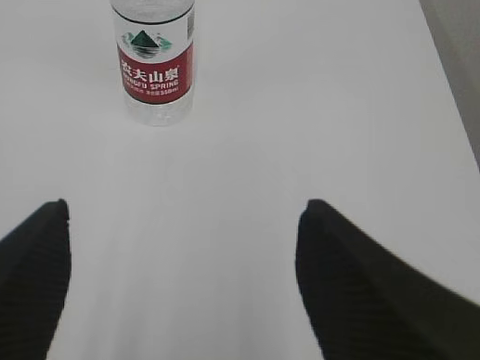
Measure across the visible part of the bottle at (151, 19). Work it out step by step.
True size ≈ 5.9 cm
Edge pixels: (114, 19), (194, 19)
Size in pixels = 194 - 114 = 80 px
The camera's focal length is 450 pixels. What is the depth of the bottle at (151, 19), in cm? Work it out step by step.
Depth = focal length · true size / size in pixels = 450 · 5.9 / 80 = 33.2 cm
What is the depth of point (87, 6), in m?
0.52
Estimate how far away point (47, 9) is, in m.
0.52
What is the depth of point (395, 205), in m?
0.37
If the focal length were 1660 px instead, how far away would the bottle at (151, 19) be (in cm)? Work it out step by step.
Depth = focal length · true size / size in pixels = 1660 · 5.9 / 80 = 122.4 cm
